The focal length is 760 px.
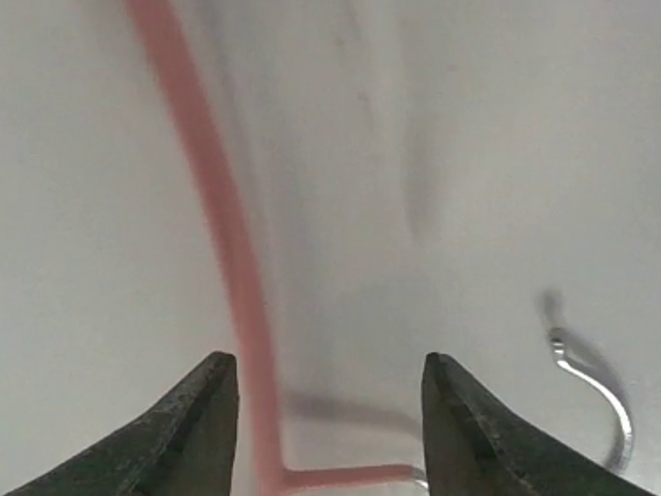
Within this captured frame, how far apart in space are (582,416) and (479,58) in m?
0.086

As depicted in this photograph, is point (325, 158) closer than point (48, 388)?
Yes

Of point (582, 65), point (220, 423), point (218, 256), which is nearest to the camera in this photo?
point (220, 423)

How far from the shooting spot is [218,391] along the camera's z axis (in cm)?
12.0

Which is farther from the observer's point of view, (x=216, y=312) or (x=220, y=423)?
(x=216, y=312)

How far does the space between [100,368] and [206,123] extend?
0.218ft

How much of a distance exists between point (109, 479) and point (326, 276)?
0.088m

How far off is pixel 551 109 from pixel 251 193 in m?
0.063

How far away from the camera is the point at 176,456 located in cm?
9.1

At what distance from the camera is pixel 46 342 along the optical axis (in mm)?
179

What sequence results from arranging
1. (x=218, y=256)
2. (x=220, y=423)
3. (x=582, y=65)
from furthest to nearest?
(x=218, y=256) > (x=582, y=65) > (x=220, y=423)

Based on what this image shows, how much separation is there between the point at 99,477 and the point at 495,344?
105mm

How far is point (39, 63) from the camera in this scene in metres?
0.155

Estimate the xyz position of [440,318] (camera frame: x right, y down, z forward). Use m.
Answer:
(0.025, 0.016, 0.168)

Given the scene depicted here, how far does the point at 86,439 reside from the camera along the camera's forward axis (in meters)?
0.188

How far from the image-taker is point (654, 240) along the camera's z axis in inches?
6.18

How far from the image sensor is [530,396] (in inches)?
6.81

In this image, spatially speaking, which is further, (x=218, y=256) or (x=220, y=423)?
(x=218, y=256)

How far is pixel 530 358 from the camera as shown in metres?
0.169

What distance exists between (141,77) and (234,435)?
73 mm

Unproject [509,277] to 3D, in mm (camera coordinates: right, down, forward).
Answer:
(39, 7, 163)

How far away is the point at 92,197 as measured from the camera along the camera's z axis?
16.4 centimetres

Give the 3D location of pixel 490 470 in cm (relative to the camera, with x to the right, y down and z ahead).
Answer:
(1.9, 2.6, 8.7)
